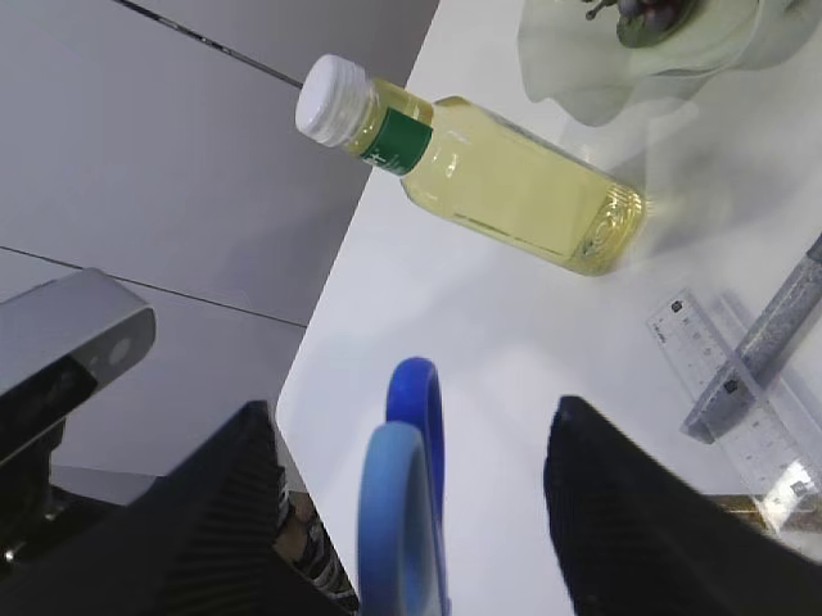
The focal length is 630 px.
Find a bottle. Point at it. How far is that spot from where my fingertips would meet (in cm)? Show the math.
Where the fingertips would meet: at (407, 416), depth ≈ 12.1 cm
Bottle: at (469, 166), depth ≈ 32.8 cm
Forward = object depth − fingertip depth = 32.8 − 12.1 = 20.7 cm
Right of the fingertips ≈ 3.0 cm
Down from the fingertips ≈ -8.7 cm
Total distance = √(forward² + right² + down²) = √(20.7² + 3.0² + (-8.7)²) = 22.7 cm
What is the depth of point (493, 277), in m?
0.49
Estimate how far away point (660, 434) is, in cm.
33.0
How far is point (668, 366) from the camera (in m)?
0.34
